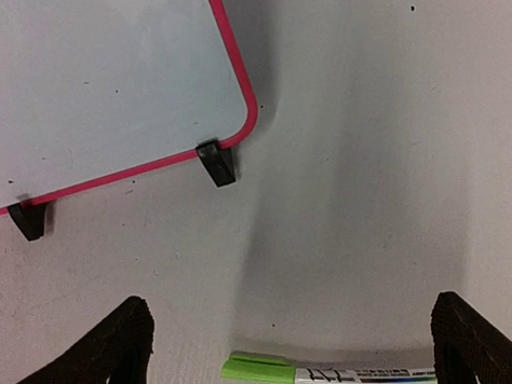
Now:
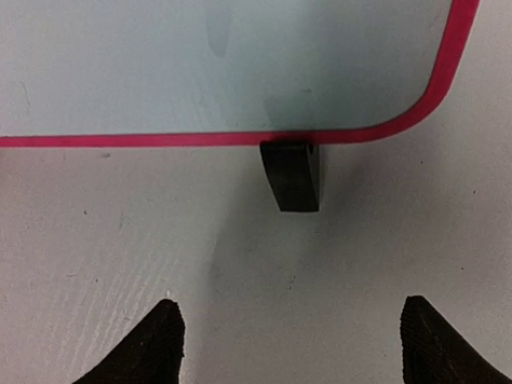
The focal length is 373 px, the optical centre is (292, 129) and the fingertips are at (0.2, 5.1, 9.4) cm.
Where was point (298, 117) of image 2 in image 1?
[203, 136]
